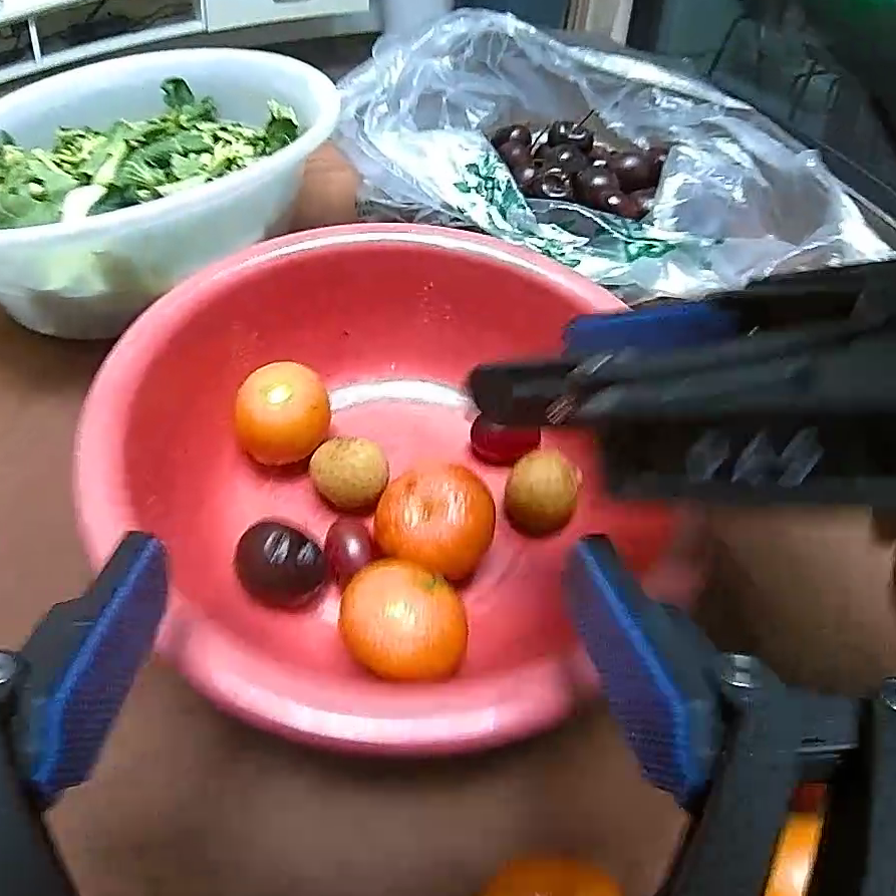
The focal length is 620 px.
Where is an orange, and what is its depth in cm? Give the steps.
Position in the image: (403, 621)
Edges: (339, 617), (467, 622)
Apparent size = sqrt((467 - 339)**2 + (622 - 617)**2) = 128 px
True size ~ 3.5 cm
Depth = focal length * true size / apparent size = 620 * 3.5 / 128 = 17.0 cm
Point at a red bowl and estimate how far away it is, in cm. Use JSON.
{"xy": [392, 313], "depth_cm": 25.2}
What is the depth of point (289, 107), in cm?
32.1
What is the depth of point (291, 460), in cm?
21.7
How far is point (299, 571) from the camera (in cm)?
17.7
